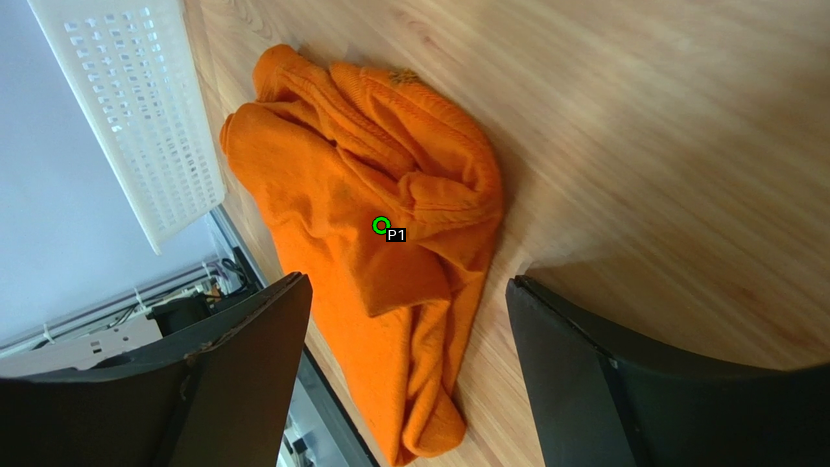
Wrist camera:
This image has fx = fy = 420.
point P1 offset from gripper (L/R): 1.1 centimeters to the left
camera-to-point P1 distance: 16.9 centimeters
